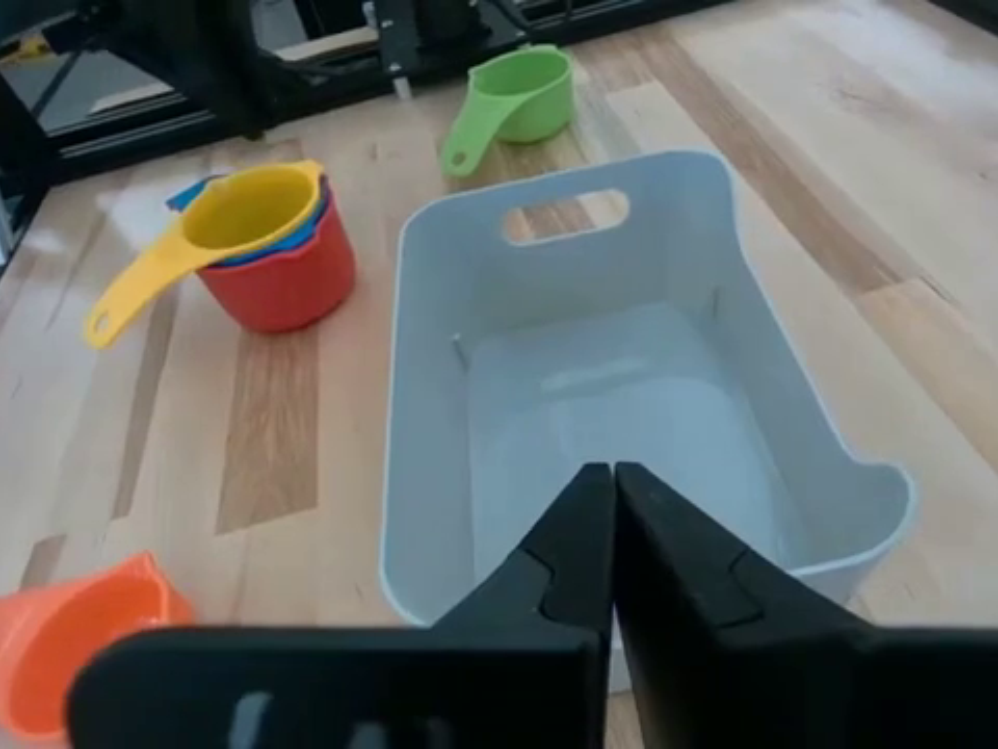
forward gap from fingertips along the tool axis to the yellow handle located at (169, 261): 238 millimeters
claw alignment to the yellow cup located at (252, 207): left: 182 millimeters / up: 15 millimeters
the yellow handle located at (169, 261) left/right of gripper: left
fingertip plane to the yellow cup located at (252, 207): 292 millimeters
